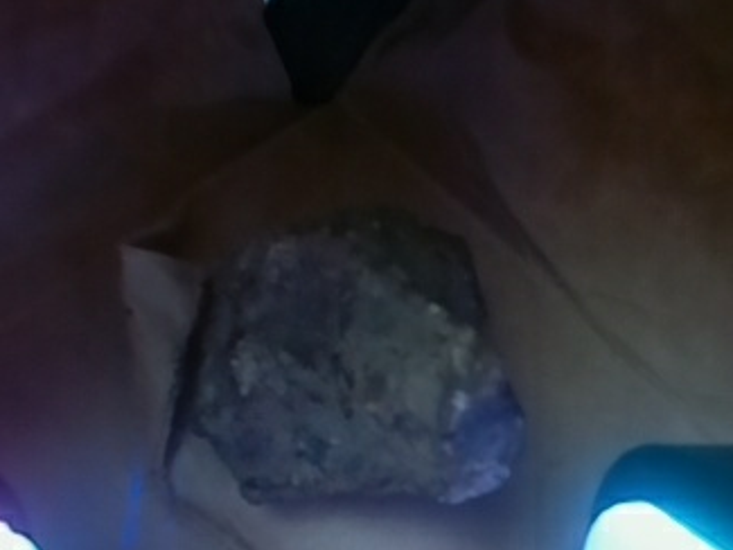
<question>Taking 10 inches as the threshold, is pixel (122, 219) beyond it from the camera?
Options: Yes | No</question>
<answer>No</answer>
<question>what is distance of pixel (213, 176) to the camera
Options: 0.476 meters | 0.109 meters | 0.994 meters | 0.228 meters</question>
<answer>0.109 meters</answer>
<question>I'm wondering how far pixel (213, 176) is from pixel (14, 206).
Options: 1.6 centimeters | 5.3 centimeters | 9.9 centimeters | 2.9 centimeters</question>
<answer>2.9 centimeters</answer>
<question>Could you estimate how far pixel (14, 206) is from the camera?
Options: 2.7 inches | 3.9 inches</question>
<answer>3.9 inches</answer>
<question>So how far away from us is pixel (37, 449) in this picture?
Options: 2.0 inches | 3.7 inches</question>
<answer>3.7 inches</answer>
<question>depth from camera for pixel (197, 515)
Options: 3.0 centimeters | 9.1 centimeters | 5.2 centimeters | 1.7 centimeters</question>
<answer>9.1 centimeters</answer>
